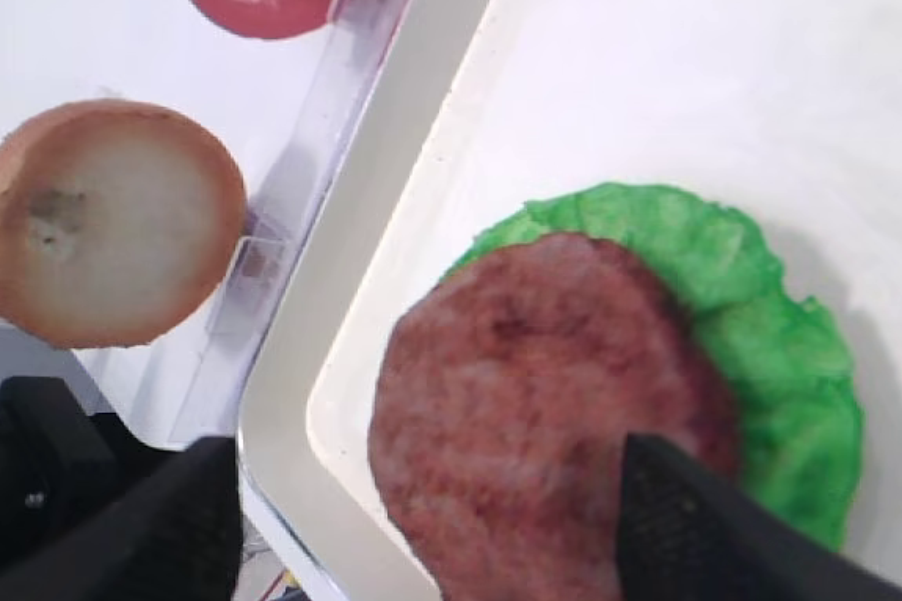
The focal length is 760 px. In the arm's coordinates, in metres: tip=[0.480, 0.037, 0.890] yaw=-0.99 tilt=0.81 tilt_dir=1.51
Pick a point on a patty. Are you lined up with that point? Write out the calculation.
Patty: at (535, 424)
Where the gripper would land if it went straight down: (581, 461)
Offset right in the image ~ -0.011 m
Offset up in the image ~ 0.007 m
Image right, in the arm's axes = (cos(yaw), sin(yaw)) = (cos(-0.99), sin(-0.99)) = (0.549, -0.836)
Image up, in the arm's axes = (-sin(yaw), cos(yaw)) = (0.836, 0.549)
Move = offset right * image right + offset up * image up = -0.011 * (0.549, -0.836) + 0.007 * (0.836, 0.549) = (0.000, 0.013) m
Goal = tip + move = (0.480, 0.037) + (0.000, 0.013) = (0.480, 0.050) m
Length of the move = sqrt(0.000**2 + 0.013**2) = 0.013 m
Lined up (within 0.02 m)? 0.013 < 0.02, so yes
